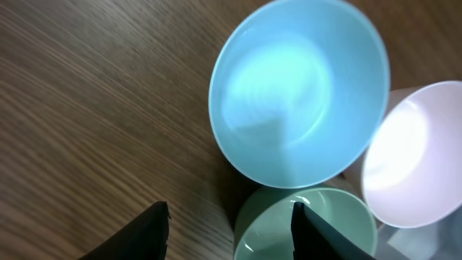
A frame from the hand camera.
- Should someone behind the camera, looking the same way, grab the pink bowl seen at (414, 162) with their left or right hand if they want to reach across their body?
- Left
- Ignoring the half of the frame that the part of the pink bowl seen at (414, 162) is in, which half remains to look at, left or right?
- Left
